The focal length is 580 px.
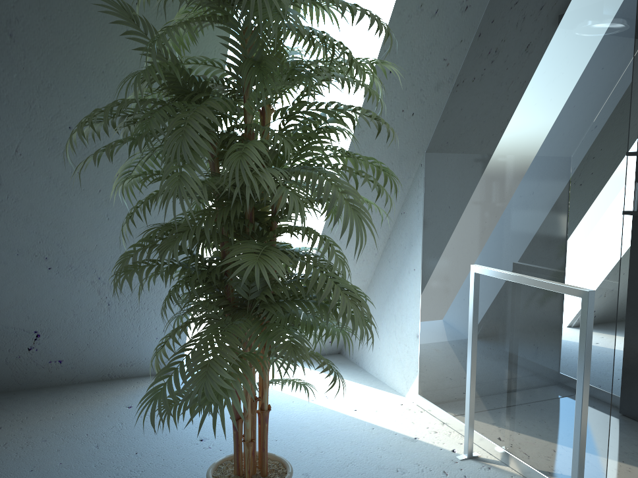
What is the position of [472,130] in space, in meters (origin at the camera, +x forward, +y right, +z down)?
(2.68, 0.70, -0.49)

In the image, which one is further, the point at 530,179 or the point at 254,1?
the point at 530,179

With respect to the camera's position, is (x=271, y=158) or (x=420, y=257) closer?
(x=271, y=158)

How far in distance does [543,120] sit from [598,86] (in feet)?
0.89

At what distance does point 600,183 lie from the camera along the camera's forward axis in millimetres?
2032

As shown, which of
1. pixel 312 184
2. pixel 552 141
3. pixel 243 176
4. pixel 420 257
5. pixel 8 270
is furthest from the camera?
pixel 420 257

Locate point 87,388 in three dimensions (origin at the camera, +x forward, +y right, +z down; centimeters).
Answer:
(339, -135, 87)

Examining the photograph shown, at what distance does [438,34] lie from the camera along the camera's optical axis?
2.59 metres

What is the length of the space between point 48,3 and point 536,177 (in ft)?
6.25

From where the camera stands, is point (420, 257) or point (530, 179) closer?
point (530, 179)

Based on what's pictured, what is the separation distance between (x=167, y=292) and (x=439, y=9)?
1962 mm

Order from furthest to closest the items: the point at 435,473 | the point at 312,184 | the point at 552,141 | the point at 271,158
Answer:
the point at 435,473 → the point at 552,141 → the point at 271,158 → the point at 312,184

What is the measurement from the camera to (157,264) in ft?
5.54

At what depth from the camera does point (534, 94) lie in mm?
2307

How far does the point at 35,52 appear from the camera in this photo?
2.12 metres

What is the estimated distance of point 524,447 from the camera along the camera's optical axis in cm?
242

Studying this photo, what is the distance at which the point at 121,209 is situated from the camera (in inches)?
107

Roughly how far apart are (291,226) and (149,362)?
218 cm

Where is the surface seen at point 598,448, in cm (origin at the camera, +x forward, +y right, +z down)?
(207, 99, 74)

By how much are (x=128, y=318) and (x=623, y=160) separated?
252cm

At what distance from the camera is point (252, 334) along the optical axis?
1.86 m

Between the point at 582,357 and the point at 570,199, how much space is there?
577 millimetres

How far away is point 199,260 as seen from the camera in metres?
1.79
